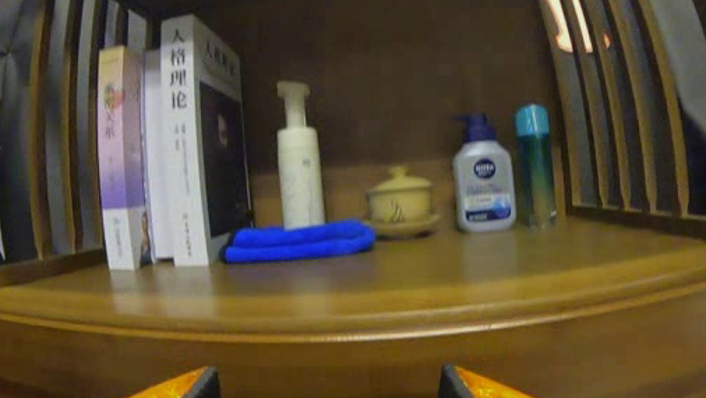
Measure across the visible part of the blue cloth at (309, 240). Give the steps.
Actual span ≈ 13.2 cm
Opposite edges: (227, 247), (374, 236)
Span in the image = √((374 - 227)² + (247 - 236)²) = 147 px
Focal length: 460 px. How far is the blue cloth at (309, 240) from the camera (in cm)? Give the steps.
Depth = focal length · actual span / span in the image = 460 · 13.2 / 147 = 41.3 cm
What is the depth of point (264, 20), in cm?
57.5
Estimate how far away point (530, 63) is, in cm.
53.2
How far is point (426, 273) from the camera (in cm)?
29.1
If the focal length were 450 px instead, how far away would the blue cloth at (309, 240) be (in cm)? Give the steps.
Depth = focal length · actual span / span in the image = 450 · 13.2 / 147 = 40.4 cm
